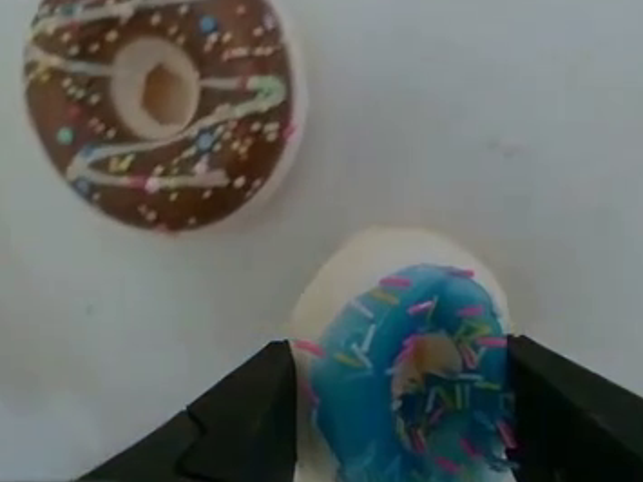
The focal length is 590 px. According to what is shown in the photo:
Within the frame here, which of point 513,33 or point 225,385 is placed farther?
point 513,33

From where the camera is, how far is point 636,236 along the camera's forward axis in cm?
10.8

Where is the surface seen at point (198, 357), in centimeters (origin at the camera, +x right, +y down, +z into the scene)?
(-2.4, 2.3, 11.5)

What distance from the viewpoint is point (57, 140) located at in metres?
0.10

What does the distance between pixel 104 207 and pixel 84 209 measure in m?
0.01

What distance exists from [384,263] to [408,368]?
2.0 cm

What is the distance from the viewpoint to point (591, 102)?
0.11m

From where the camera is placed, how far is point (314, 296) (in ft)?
0.36

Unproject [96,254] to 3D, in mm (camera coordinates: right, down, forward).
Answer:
(-43, 3, 112)

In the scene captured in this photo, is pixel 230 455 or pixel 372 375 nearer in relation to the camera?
pixel 230 455

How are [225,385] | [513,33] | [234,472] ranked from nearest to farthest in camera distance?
[234,472]
[225,385]
[513,33]

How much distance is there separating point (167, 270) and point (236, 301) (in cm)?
1.4

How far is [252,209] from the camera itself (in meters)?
0.11

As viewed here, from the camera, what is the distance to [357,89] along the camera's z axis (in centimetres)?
11.0

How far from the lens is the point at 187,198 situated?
0.10m

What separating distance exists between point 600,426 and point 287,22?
0.273 ft

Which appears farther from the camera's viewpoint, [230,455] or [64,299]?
[64,299]

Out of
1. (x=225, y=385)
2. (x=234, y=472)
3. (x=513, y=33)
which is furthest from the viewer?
(x=513, y=33)

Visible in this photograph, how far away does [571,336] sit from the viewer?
111mm

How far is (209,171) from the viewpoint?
9.7cm

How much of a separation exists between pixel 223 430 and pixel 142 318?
0.05 metres

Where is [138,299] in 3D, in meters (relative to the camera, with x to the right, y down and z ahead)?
(-0.035, 0.011, 0.113)
